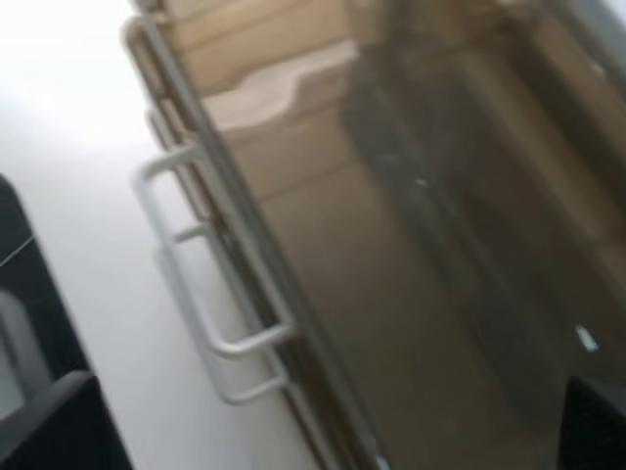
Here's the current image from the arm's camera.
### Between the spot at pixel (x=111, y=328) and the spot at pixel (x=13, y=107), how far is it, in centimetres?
Just about 19.7 cm.

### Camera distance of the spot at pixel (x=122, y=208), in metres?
It's 0.470 m away.

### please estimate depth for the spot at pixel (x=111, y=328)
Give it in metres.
0.439 m from the camera.

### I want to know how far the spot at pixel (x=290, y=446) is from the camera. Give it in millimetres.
About 430 mm.

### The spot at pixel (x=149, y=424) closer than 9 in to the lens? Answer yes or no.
no

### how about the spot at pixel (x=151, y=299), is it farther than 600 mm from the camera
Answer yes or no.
no

